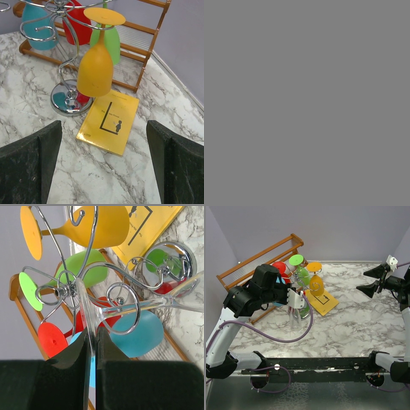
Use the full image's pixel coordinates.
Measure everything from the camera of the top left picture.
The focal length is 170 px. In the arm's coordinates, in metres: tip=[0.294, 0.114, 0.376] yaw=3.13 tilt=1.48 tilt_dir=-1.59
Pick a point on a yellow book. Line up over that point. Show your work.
Yellow book: pixel (109, 121)
Where the gripper would land: (91, 185)
Offset right in the picture ~ 0.047 m
Offset up in the picture ~ 0.186 m
Picture right, in the arm's axes = (cos(yaw), sin(yaw)) = (cos(3.13), sin(3.13)) = (-1.000, 0.012)
Picture up, in the arm's axes = (-sin(yaw), cos(yaw)) = (-0.012, -1.000)
Move = offset right * picture right + offset up * picture up = 0.047 * (-1.000, 0.012) + 0.186 * (-0.012, -1.000) = (-0.049, -0.185) m
Goal = tip + move = (0.294, 0.114) + (-0.049, -0.185) = (0.245, -0.071) m
Length of the move = sqrt((-0.049)**2 + (-0.185)**2) = 0.191 m
Lined up to begin with (within 0.02 m)? 0.191 >= 0.02, so no
